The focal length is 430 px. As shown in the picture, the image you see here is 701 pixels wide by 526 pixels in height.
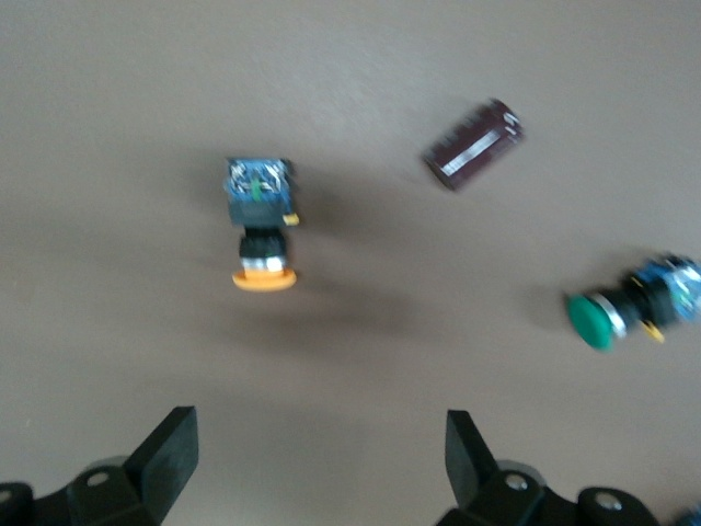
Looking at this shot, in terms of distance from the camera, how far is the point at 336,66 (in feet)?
0.822

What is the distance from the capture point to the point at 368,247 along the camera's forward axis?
11.08 inches

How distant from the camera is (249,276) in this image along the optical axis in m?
0.258

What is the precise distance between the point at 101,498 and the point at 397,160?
0.223 meters

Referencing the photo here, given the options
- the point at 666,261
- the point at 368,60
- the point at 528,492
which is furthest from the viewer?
the point at 666,261

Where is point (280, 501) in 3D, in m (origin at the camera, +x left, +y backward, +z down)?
(0.059, -0.340, 0.191)

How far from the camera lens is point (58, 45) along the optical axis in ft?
0.814

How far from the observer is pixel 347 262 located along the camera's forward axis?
28.5cm

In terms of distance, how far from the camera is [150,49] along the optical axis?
24.8 cm

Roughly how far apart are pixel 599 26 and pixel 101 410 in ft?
1.385

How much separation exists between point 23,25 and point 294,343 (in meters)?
0.252

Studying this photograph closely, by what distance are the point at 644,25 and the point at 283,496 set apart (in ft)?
1.336

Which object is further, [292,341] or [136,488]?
[292,341]

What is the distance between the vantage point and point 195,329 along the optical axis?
0.298 meters

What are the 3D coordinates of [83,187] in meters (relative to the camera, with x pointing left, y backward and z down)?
(0.174, -0.271, -0.050)

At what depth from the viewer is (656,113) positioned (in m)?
0.257

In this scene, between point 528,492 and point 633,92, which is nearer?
point 528,492

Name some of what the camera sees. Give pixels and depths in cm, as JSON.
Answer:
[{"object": "dark brown cylinder", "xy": [473, 146], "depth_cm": 24.1}, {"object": "green button", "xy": [624, 310], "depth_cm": 26.7}]
